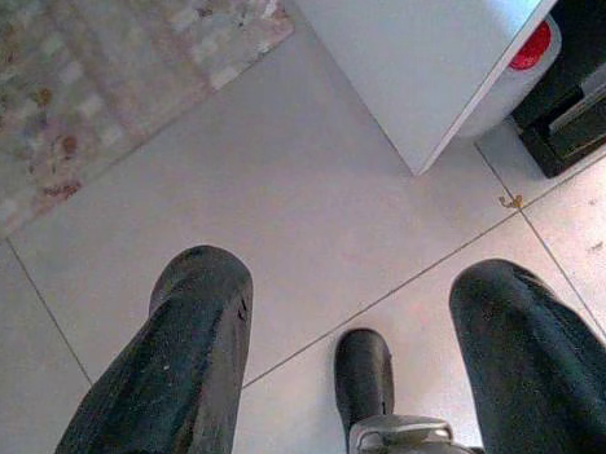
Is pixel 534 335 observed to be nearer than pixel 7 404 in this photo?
Yes

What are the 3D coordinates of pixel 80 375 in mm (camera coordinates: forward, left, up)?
(683, 286, -192)

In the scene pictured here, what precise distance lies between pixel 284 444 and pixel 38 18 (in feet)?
2.164

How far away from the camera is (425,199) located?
2.183ft

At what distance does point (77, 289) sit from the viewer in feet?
2.283

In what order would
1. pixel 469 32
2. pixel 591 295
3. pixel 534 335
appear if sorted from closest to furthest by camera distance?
pixel 534 335 < pixel 469 32 < pixel 591 295

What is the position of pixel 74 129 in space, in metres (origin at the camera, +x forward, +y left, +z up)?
(0.721, 0.305, 0.130)

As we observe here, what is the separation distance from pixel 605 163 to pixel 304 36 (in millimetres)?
417

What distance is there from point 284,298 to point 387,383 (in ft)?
0.540

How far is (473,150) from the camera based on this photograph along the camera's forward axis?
66.7 cm

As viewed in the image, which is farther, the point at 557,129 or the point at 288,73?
the point at 288,73

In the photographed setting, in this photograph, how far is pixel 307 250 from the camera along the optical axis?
0.671m

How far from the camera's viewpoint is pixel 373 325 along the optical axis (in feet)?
2.146

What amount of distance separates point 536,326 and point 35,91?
0.794 metres

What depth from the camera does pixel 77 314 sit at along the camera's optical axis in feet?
2.270

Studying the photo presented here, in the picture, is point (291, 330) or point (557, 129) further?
point (291, 330)

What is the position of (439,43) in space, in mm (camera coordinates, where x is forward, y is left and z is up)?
(373, -96, 129)

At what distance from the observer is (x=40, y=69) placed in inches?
29.00

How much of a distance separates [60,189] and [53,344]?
0.204 m

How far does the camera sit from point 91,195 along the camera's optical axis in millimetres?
709

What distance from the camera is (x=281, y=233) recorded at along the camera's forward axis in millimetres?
677

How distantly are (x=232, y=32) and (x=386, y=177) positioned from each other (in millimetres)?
284

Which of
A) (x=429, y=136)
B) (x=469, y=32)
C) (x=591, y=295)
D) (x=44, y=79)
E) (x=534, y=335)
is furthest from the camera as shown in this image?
(x=44, y=79)
